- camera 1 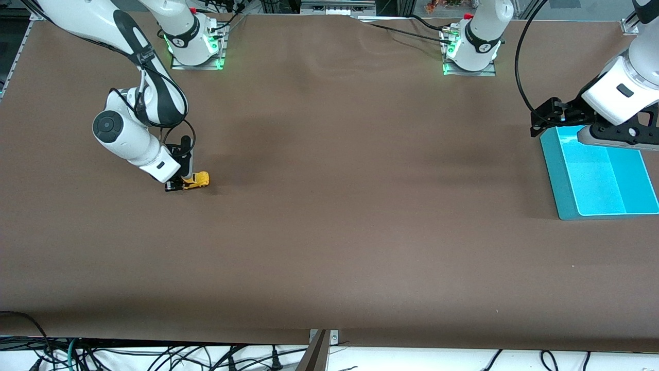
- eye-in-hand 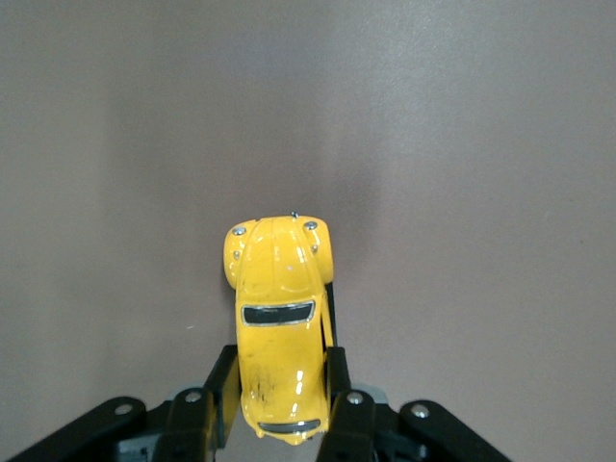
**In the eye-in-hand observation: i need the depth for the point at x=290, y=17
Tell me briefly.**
It's roughly 18.1cm from the lens.

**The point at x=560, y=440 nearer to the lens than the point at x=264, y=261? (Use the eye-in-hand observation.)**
no

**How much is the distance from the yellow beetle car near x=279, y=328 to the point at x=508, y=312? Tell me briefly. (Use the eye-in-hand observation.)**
It comes to 12.5cm.

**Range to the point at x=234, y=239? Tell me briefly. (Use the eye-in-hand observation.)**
Maybe 15.7cm.

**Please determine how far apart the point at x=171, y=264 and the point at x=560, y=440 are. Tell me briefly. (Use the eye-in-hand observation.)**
I get 22.6cm.

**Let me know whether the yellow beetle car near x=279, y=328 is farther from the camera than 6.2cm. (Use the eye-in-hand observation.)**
yes

